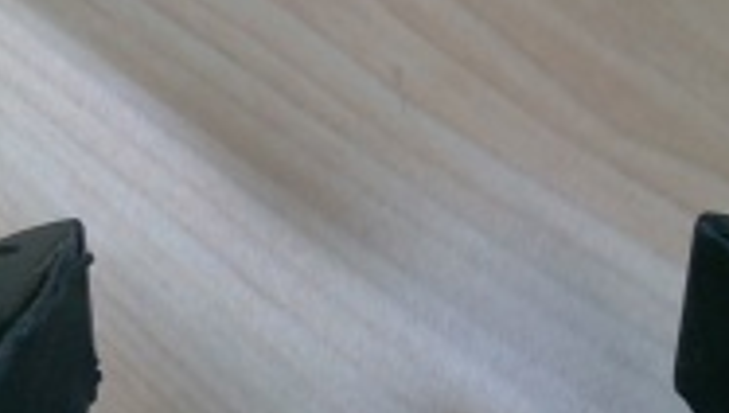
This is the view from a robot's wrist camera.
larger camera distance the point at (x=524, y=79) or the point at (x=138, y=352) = The point at (x=524, y=79)
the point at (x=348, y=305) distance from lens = 0.132 m
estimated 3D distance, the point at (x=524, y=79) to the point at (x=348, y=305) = 0.056 m
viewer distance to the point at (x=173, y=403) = 0.121 m
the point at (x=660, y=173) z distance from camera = 0.155 m
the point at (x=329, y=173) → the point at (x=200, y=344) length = 0.036 m
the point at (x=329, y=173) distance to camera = 0.141 m
